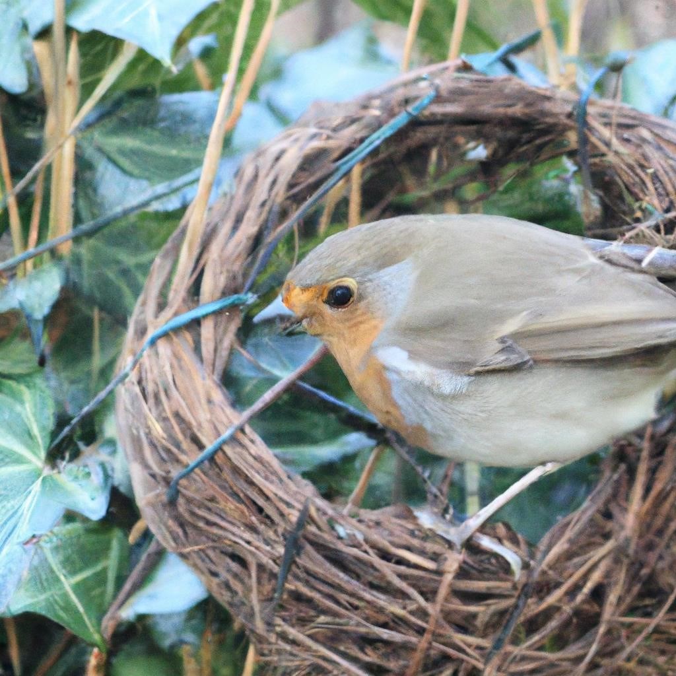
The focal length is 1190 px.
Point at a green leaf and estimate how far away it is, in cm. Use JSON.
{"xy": [335, 59], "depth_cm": 31.1}
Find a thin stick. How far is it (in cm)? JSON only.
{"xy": [67, 148], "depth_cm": 29.7}
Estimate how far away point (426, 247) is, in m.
0.256
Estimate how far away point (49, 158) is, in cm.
29.2
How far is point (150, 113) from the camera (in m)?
0.307
